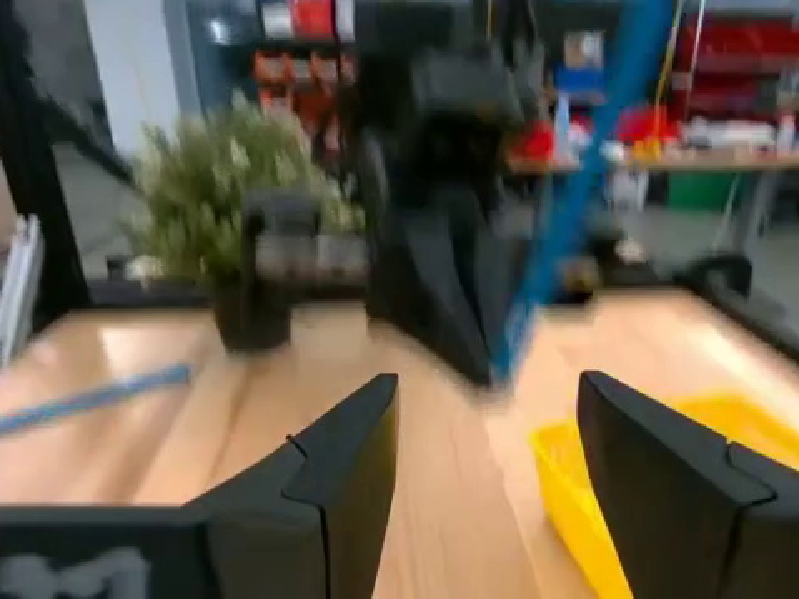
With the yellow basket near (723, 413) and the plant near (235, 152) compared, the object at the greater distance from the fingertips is the plant.
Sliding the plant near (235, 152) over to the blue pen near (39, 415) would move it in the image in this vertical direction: down.
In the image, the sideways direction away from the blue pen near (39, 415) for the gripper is right.
